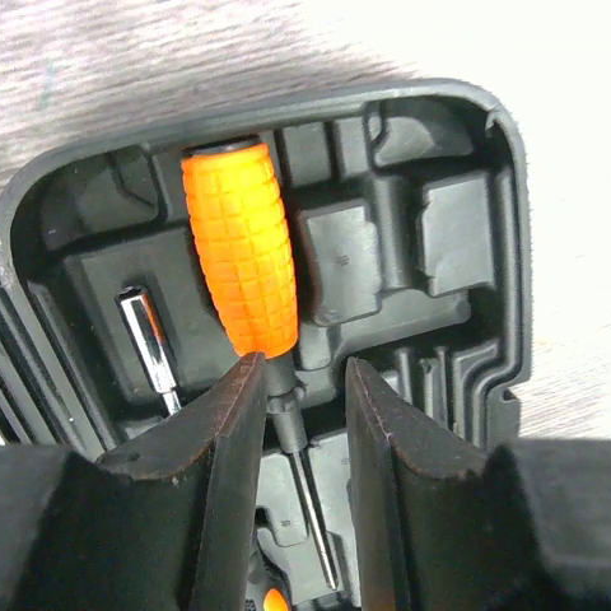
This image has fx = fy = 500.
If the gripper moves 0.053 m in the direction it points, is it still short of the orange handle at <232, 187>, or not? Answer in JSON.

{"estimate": false}

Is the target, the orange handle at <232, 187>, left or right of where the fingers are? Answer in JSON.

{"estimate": "left"}

